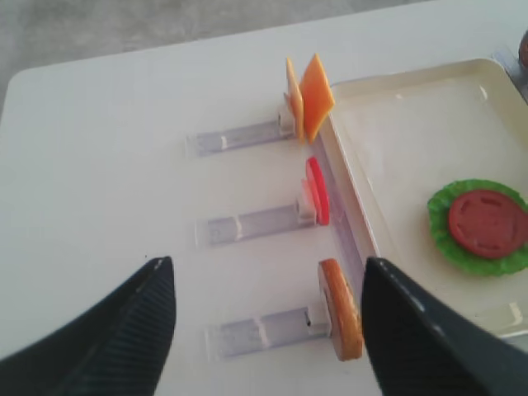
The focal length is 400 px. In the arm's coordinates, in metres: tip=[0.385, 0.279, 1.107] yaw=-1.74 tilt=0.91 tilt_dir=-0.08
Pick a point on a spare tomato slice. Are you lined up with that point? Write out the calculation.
Spare tomato slice: at (318, 190)
Spot straight below the gripper: (301, 376)
Error right in the picture ≈ 0.029 m
Error up in the picture ≈ 0.168 m
Picture right, in the arm's axes = (cos(yaw), sin(yaw)) = (cos(-1.74), sin(-1.74)) = (-0.168, -0.986)
Picture up, in the arm's axes = (-sin(yaw), cos(yaw)) = (0.986, -0.168)
Move = error right × picture right + error up × picture up = 0.029 × (-0.168, -0.986) + 0.168 × (0.986, -0.168) = (0.161, -0.057) m
Goal = tip + move = (0.385, 0.279) + (0.161, -0.057) = (0.546, 0.222) m
Length of the move = √(0.161² + (-0.057)²) = 0.171 m
Lined up (within 0.02 m)? 0.171 ≥ 0.02, so no
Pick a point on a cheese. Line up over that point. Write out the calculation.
Cheese: at (308, 96)
Spot straight below the gripper: (301, 376)
Error right in the picture ≈ 0.028 m
Error up in the picture ≈ 0.318 m
Picture right, in the arm's axes = (cos(yaw), sin(yaw)) = (cos(-1.74), sin(-1.74)) = (-0.168, -0.986)
Picture up, in the arm's axes = (-sin(yaw), cos(yaw)) = (0.986, -0.168)
Move = error right × picture right + error up × picture up = 0.028 × (-0.168, -0.986) + 0.318 × (0.986, -0.168) = (0.309, -0.081) m
Goal = tip + move = (0.385, 0.279) + (0.309, -0.081) = (0.694, 0.198) m
Length of the move = √(0.309² + (-0.081)²) = 0.319 m
Lined up already (within 0.02 m)? 0.319 ≥ 0.02, so no
